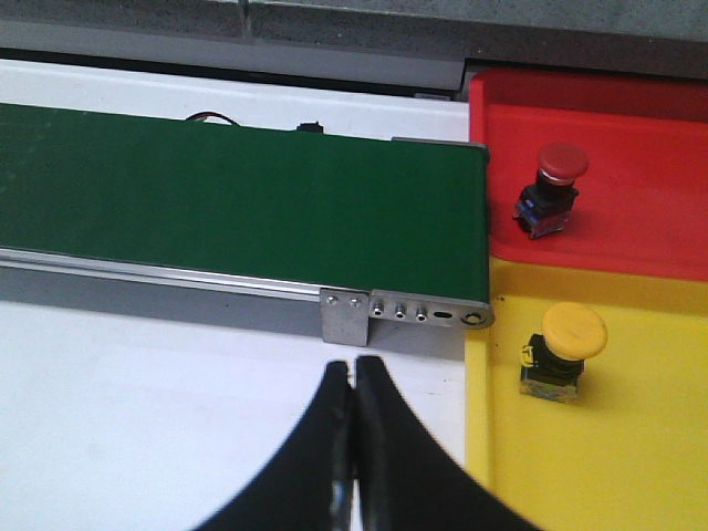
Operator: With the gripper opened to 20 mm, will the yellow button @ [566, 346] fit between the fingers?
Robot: No
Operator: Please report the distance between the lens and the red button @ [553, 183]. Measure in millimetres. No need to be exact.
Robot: 418 mm
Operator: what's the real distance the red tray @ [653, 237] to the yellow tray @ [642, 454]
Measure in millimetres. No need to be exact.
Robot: 193 mm
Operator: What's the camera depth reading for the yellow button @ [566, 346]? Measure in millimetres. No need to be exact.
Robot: 322 mm
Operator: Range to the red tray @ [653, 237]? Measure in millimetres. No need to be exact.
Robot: 464 mm
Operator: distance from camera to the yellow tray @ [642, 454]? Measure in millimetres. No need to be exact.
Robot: 353 mm
